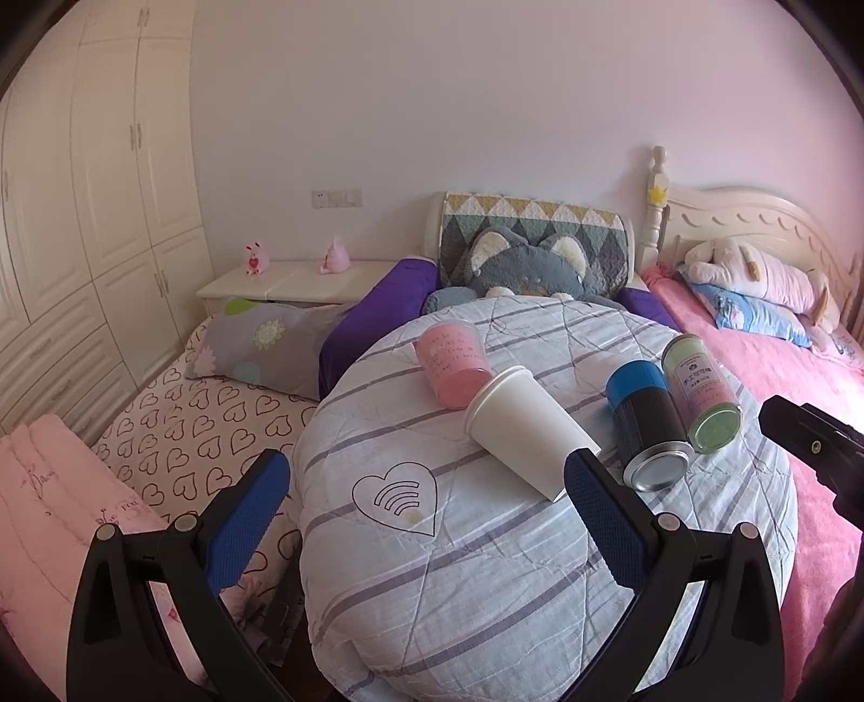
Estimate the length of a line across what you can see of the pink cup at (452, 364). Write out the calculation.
Actual size ~ 5.9 cm
Endpoints: (426, 377), (483, 351)
Size in pixels = sqrt((483 - 426)**2 + (377 - 351)**2) = 63 px
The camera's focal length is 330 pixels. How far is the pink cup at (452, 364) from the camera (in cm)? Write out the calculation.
Distance from the camera = focal length * actual size / size in pixels = 330 * 5.9 / 63 = 30.9 cm
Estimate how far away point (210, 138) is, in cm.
124.0
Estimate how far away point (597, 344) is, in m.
0.411
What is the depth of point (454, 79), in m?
0.933
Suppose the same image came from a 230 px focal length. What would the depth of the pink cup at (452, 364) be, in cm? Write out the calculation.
Distance from the camera = focal length * actual size / size in pixels = 230 * 5.9 / 63 = 21.5 cm
